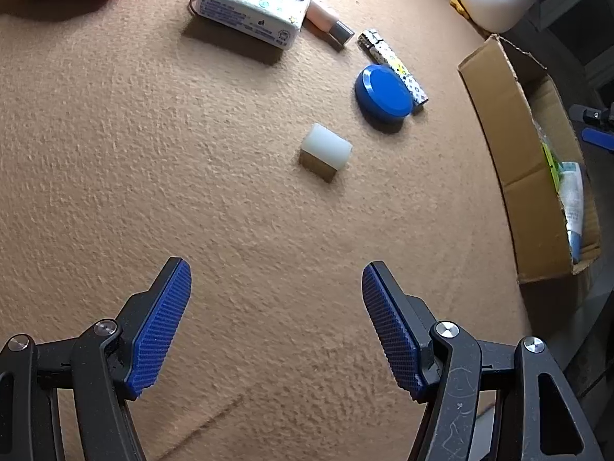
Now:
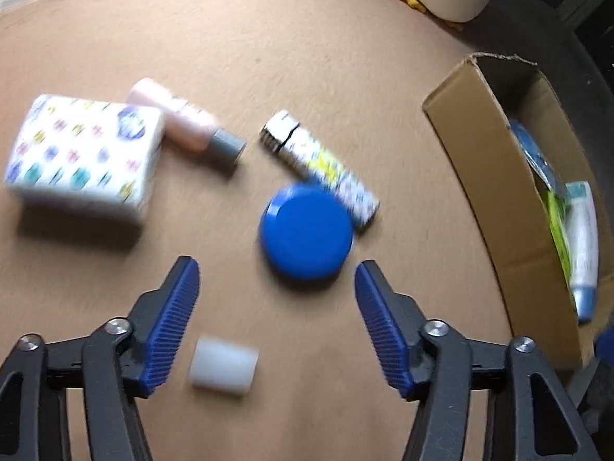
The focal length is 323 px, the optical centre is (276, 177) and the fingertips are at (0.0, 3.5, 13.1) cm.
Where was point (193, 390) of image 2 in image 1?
[300, 164]
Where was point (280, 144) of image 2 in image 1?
[371, 44]
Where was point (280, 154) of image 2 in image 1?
[370, 51]
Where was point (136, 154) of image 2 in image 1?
[299, 7]
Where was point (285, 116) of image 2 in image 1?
[375, 32]
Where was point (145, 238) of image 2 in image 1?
[282, 63]
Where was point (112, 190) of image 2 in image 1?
[283, 16]
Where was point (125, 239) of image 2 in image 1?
[269, 58]
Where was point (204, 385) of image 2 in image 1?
[312, 154]
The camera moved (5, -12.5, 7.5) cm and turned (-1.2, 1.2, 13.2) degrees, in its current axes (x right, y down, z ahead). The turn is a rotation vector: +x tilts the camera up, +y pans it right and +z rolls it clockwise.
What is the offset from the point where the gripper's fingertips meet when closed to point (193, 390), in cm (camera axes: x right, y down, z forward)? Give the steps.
Match in image 1: (300, 164)
Lens distortion: too large to triangulate
Depth ≈ 13.6 cm
Right of the camera ≈ -4.2 cm
Down from the camera ≈ 11.0 cm
From the fingertips = (right, down, depth) - fingertips = (-4.2, 11.0, 13.6) - (0.0, 3.5, 13.1) = (-4.2, 7.5, 0.5) cm
Between the fingers? no
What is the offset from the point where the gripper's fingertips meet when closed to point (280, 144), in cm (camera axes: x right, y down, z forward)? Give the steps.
Match in image 1: (371, 44)
Lens distortion: too large to triangulate
Depth ≈ 19.6 cm
Right of the camera = (x - centre x) × depth / focal length = (280 - 276) × 19.6 / 323 = 0.2 cm
Down from the camera = (y - centre y) × depth / focal length = (144 - 177) × 19.6 / 323 = -2.0 cm
From the fingertips = (right, down, depth) - fingertips = (0.2, -2.0, 19.6) - (0.0, 3.5, 13.1) = (0.2, -5.5, 6.5) cm
Between the fingers? no
